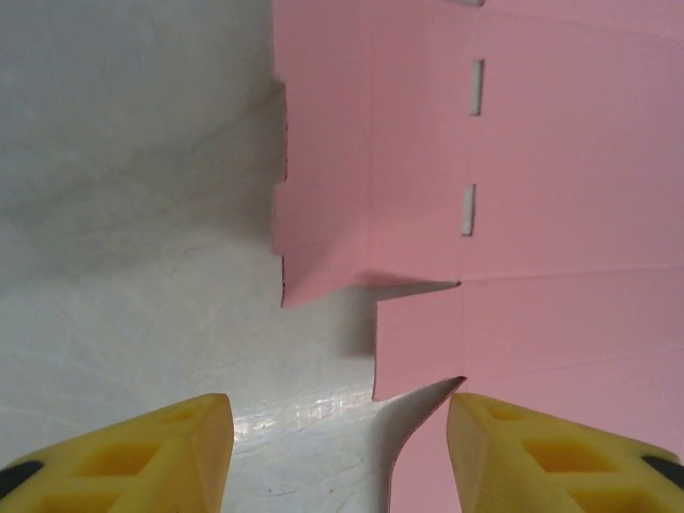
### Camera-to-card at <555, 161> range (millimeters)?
Maybe 171 millimeters.

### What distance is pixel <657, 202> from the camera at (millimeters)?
Pixel <657, 202> sits about 192 millimeters away.

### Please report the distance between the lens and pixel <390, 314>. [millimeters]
Looks like 160 millimeters.

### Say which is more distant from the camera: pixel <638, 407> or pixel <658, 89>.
That's pixel <638, 407>.

